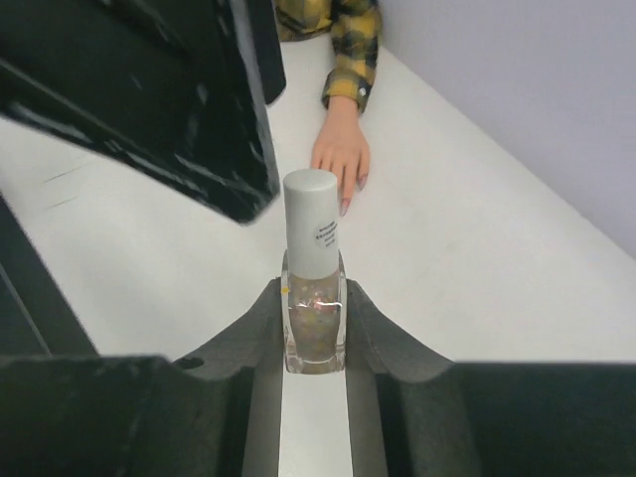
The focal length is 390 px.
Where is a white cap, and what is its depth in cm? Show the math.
Position in the image: (312, 211)
Endpoints: (309, 169), (315, 278)
Apparent size = sqrt((315 - 309)^2 + (278 - 169)^2) = 109 px
Actual size: about 3.3 cm
Depth = focal length * actual size / apparent size = 390 * 3.3 / 109 = 11.8 cm
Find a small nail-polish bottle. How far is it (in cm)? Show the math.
Position in the image: (312, 277)
Endpoints: (314, 169), (314, 373)
Apparent size = 373 - 169 = 204 px
Actual size: about 6.4 cm
Depth = focal length * actual size / apparent size = 390 * 6.4 / 204 = 12.2 cm
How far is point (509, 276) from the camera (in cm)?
55.4
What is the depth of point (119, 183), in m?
0.501
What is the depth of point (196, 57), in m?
0.068
